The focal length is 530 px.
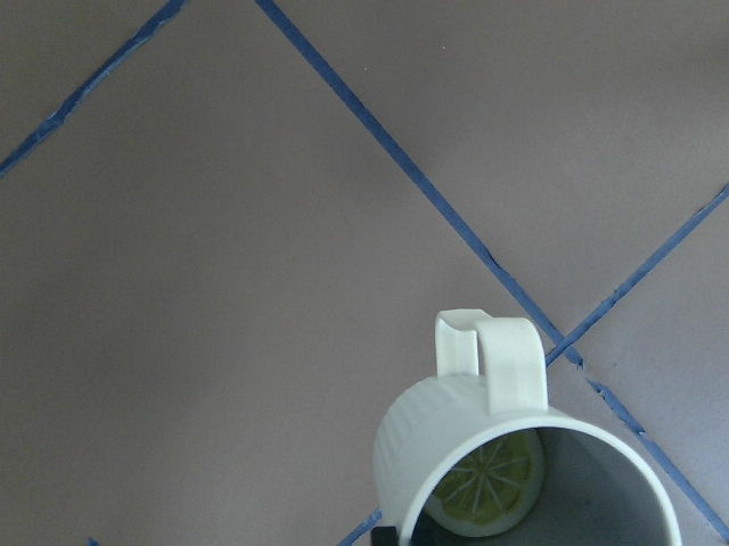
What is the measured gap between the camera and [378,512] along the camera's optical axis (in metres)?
0.460

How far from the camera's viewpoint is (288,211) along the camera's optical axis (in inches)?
15.94

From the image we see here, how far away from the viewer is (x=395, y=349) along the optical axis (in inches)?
17.22

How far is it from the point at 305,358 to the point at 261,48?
0.237 m

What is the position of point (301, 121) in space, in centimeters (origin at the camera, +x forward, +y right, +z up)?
(39.4, -4.7, 11.5)

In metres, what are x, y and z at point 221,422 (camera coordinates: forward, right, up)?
(0.427, -0.116, -0.118)

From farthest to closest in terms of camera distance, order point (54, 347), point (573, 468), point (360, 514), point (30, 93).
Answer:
point (360, 514) > point (54, 347) > point (30, 93) > point (573, 468)

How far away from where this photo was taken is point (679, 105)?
0.432 meters

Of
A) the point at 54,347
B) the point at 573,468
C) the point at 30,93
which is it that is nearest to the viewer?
the point at 573,468

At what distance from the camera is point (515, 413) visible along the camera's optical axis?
0.547 feet

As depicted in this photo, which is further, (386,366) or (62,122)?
(386,366)

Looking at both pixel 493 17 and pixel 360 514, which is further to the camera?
pixel 360 514

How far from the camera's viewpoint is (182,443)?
425mm

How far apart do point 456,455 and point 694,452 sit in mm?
458

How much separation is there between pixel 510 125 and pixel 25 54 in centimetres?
35.2

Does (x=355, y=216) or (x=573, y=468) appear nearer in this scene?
(x=573, y=468)

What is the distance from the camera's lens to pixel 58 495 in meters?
0.418

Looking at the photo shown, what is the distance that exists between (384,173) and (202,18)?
16.9cm

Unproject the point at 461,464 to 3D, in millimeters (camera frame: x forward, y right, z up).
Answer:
(224, 41, -80)

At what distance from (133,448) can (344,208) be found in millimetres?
254

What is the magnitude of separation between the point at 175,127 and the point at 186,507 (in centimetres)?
30.3

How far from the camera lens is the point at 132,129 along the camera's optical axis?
378 mm

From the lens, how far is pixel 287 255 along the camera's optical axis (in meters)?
0.411
